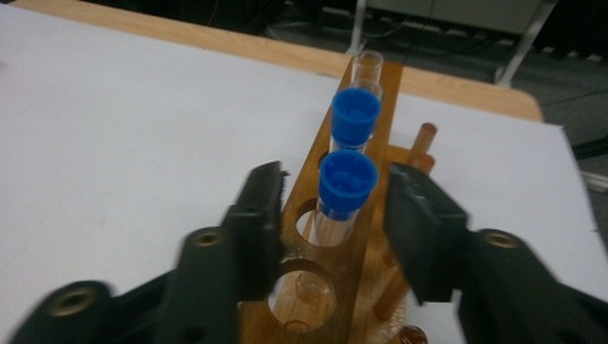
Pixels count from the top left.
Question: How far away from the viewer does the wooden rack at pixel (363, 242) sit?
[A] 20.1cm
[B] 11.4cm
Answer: [B]

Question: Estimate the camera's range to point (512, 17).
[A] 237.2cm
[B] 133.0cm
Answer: [B]

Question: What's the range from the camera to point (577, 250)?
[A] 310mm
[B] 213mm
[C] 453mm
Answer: [B]

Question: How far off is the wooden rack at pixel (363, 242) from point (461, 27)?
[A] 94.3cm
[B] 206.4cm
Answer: [B]

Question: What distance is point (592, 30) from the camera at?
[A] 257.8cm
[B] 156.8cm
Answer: [B]

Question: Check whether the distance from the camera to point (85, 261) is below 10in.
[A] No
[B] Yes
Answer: [B]

